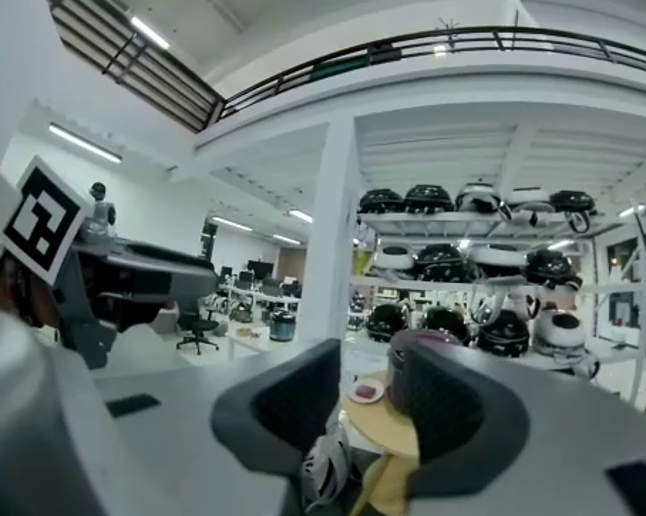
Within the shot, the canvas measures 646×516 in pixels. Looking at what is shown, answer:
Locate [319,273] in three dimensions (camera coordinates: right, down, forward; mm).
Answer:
(-24, 99, 1377)

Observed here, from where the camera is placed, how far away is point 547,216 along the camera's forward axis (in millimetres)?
743

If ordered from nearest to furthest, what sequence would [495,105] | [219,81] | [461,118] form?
[495,105], [461,118], [219,81]

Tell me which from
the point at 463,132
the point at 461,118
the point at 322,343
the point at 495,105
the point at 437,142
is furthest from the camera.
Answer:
the point at 437,142

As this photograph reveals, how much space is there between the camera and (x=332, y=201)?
1401 mm

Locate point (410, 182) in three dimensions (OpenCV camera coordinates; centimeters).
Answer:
(120.1, -105.6, 270.1)

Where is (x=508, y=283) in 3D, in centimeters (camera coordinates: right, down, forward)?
(94.8, 16.4, 85.9)

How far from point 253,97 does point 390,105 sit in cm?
231.7

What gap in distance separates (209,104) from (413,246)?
366.2 cm

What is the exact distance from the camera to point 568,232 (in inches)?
37.59

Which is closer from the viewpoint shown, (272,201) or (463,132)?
(463,132)

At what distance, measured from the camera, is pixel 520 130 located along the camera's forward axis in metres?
1.16

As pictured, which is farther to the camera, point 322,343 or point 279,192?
point 279,192

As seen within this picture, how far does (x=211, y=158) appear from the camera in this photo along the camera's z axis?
2.46 meters

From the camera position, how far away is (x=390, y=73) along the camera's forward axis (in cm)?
119.9

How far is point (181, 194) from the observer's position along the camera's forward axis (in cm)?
372.4

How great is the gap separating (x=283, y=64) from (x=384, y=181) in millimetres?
2899

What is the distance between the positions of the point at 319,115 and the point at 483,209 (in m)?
1.48

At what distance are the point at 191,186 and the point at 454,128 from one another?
443.2 centimetres

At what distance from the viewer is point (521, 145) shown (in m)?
1.28

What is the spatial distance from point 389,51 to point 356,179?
1.59 m

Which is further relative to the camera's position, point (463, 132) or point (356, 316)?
point (356, 316)

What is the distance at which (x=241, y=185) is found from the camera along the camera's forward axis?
3.47 meters
